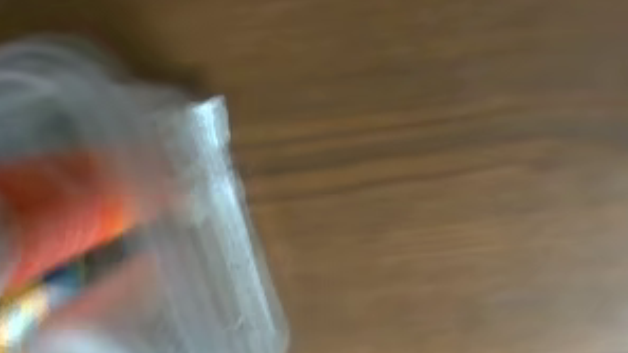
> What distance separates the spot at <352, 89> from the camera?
24.7 centimetres
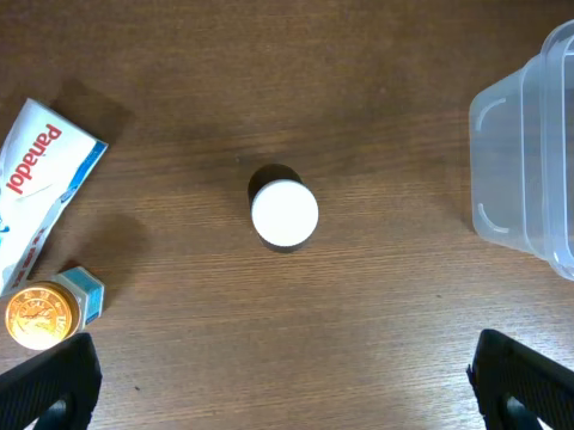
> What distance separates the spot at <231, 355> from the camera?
28.6 centimetres
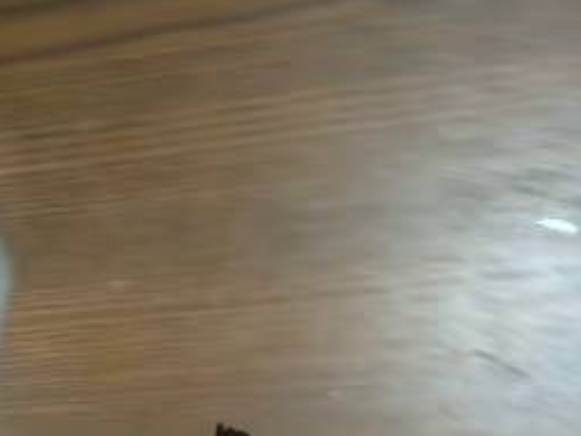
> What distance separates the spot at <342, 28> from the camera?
17.0 centimetres
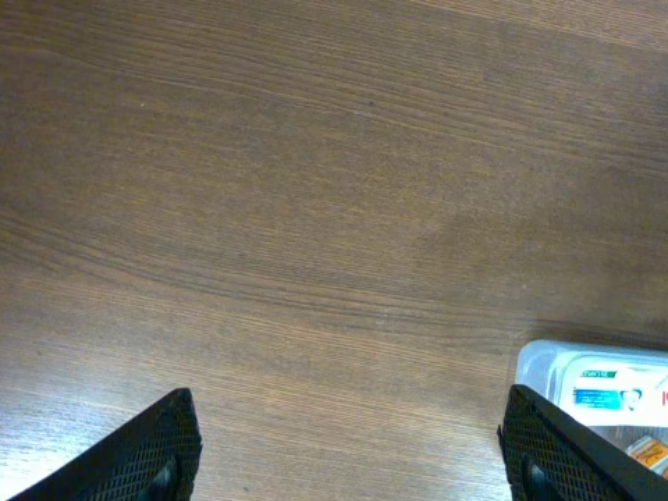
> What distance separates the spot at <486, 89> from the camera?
37.3 centimetres
